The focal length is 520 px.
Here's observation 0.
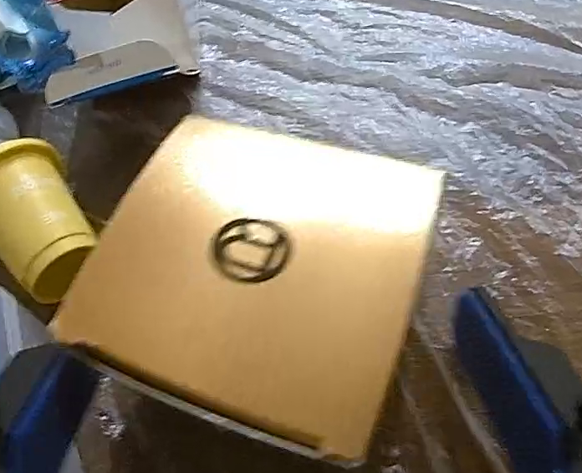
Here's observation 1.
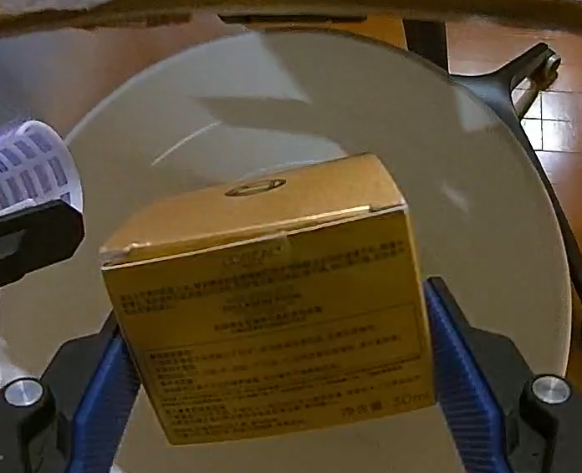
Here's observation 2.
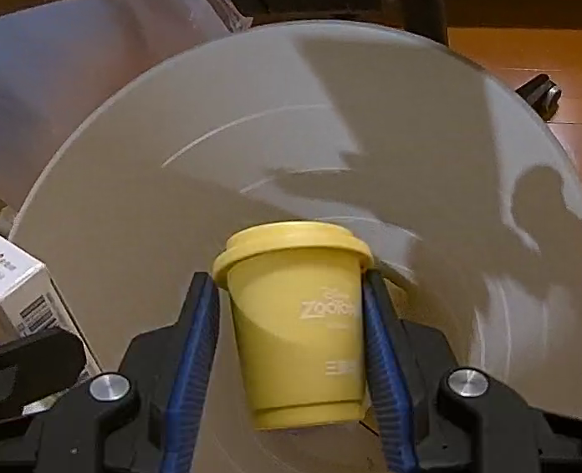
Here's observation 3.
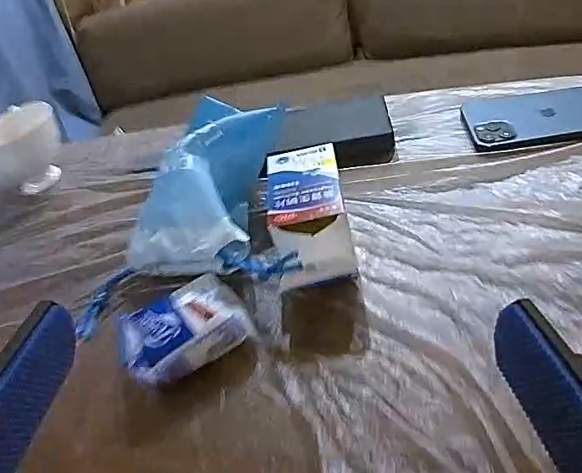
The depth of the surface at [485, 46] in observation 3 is 142 centimetres.
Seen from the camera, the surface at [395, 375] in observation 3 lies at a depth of 25 centimetres.
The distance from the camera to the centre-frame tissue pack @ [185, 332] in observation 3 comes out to 26 centimetres.
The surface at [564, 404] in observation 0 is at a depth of 7 centimetres.
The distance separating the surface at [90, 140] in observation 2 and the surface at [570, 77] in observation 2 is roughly 103 centimetres.
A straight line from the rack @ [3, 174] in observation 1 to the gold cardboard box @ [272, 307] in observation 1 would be 11 centimetres long.
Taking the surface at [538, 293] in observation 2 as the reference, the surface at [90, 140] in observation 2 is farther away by 7 centimetres.
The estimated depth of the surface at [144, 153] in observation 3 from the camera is 48 centimetres.
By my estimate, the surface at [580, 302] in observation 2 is 17 centimetres from the camera.
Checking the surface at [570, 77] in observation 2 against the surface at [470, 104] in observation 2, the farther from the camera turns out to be the surface at [570, 77] in observation 2.
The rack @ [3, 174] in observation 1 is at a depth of 15 centimetres.
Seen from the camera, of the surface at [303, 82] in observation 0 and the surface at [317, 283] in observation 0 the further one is the surface at [303, 82] in observation 0.
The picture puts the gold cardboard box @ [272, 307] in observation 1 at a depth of 10 centimetres.
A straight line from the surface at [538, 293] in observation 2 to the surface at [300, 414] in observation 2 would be 13 centimetres long.
